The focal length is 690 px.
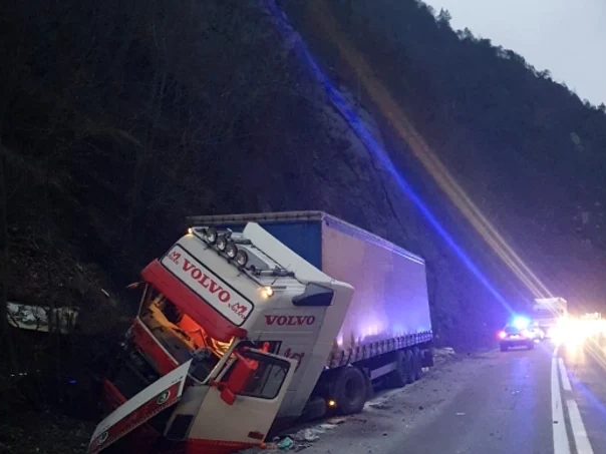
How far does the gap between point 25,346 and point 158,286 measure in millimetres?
1969

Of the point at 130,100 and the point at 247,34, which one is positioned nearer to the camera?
the point at 130,100

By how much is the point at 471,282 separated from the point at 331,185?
70.8ft

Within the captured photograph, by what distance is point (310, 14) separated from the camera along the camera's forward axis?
3987cm

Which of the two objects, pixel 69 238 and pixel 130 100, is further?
pixel 130 100

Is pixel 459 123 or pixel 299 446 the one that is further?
pixel 459 123

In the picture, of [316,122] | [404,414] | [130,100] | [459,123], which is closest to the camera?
[404,414]

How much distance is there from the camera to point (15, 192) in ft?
34.8

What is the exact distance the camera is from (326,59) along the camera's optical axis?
38175mm

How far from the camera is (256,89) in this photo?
19876 mm

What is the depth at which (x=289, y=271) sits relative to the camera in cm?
1050

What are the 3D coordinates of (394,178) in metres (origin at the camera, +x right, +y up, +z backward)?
(5.05, 2.65, -38.13)

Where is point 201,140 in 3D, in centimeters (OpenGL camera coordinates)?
(-247, 209, -1687)

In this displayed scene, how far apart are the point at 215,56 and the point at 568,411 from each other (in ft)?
39.9

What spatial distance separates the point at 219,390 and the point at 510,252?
61.6 meters

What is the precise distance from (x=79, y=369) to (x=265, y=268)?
3098 millimetres

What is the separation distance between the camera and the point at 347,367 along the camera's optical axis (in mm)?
12726

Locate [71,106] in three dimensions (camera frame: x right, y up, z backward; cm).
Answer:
(-411, 214, -1238)

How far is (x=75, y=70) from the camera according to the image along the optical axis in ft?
42.7

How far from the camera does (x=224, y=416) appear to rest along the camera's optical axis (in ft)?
28.0

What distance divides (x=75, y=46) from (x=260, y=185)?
8.76m

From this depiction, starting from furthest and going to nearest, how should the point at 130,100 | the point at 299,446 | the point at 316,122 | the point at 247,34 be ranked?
the point at 316,122, the point at 247,34, the point at 130,100, the point at 299,446

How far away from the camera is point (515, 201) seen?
78164 millimetres
